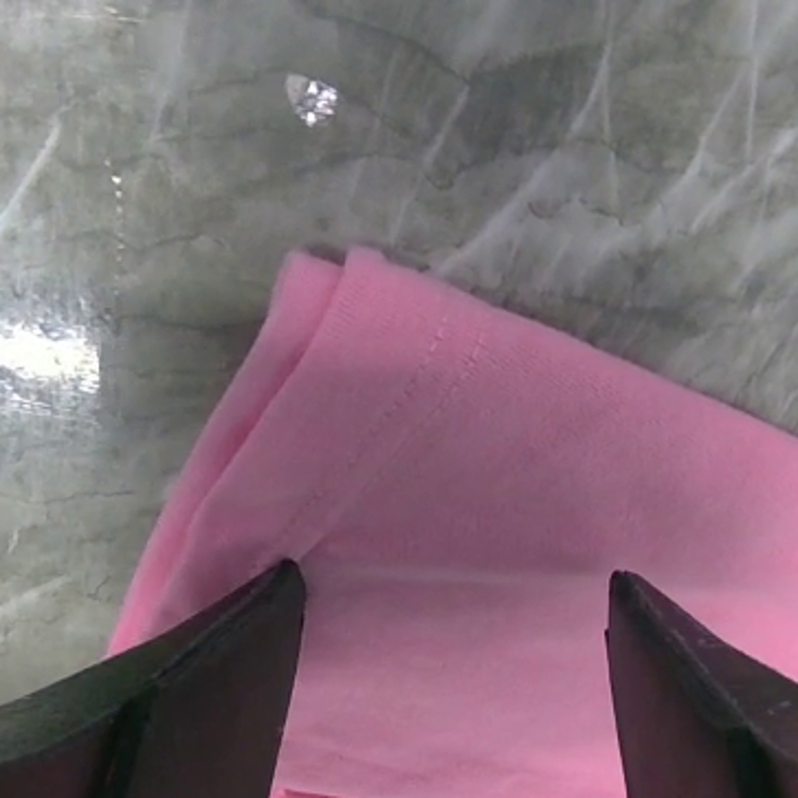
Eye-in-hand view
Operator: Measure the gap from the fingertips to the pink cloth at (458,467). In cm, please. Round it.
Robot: 2 cm.
